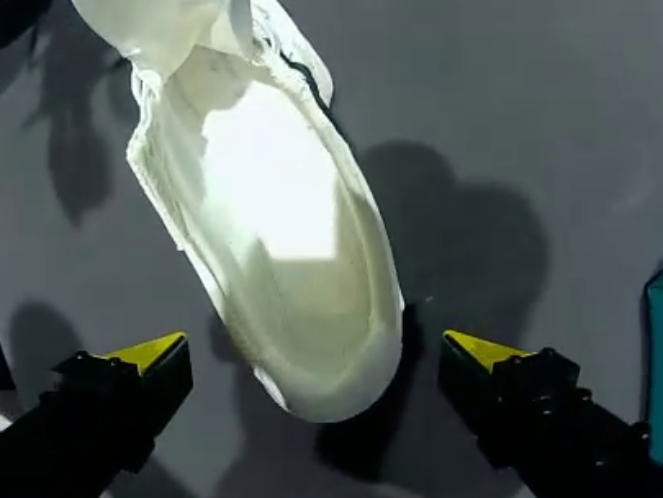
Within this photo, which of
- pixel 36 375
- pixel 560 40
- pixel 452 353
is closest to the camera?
pixel 452 353

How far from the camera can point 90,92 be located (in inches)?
8.82

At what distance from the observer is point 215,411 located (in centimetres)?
22.4

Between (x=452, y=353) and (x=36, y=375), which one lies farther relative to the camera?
(x=36, y=375)

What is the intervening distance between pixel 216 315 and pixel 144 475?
0.599 feet

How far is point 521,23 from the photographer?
0.21 metres

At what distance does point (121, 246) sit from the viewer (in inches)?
8.82

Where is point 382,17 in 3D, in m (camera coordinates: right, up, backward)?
(0.040, 0.170, -0.215)

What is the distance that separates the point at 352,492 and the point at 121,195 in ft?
0.94

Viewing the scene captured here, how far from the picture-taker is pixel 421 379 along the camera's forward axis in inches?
8.59

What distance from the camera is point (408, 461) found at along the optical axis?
21.9 cm

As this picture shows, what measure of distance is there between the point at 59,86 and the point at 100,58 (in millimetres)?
54

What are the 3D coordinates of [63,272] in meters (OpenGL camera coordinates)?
(-0.222, -0.026, -0.227)

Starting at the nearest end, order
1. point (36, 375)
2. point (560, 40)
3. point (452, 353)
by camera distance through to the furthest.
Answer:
point (452, 353) < point (560, 40) < point (36, 375)

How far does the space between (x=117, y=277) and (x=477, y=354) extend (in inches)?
9.53

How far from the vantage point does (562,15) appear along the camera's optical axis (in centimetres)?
20.7

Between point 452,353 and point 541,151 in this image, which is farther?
point 541,151

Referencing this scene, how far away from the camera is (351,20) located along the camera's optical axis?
0.707 feet

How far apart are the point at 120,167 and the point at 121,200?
0.03 m

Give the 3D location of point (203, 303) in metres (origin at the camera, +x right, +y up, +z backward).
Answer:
(-0.086, -0.038, -0.222)

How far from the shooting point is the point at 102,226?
0.22m

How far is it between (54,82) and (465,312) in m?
0.41

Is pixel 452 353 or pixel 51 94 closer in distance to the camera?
pixel 452 353
